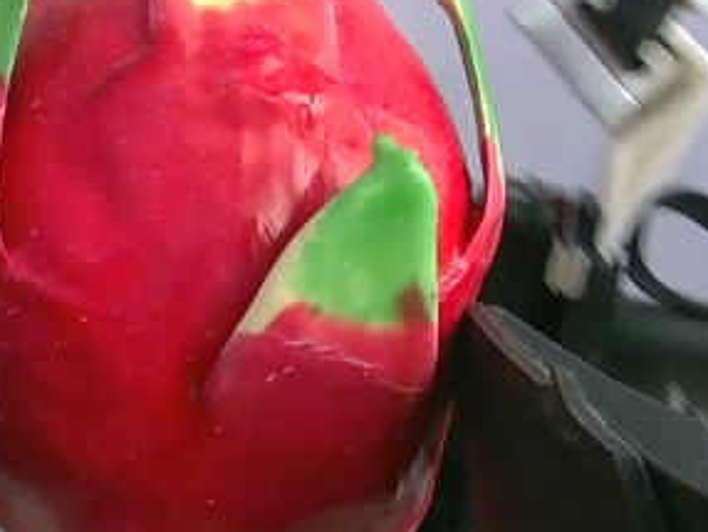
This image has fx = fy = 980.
Q: depth from camera for the surface at (298, 515)
(Unit: meters)
A: The surface at (298, 515) sits about 0.124 meters away.
Q: How far is the surface at (644, 493) from me, looking through this camera? (Unit: meters)
A: Its depth is about 0.086 meters.
Q: How far back from the lens is the surface at (568, 322)? (Unit: meters)
A: 0.218 meters from the camera.
Q: Work out how far the surface at (417, 263) is from the camera's viewpoint. (Unit: meters)
A: The surface at (417, 263) sits about 0.118 meters away.
Q: I want to know how far the surface at (186, 194) is from the camera. (Unit: meters)
A: That's 0.113 meters.
Q: what is distance between the surface at (644, 493) and the surface at (568, 322)
(Unit: meters)
A: Close to 0.134 meters.
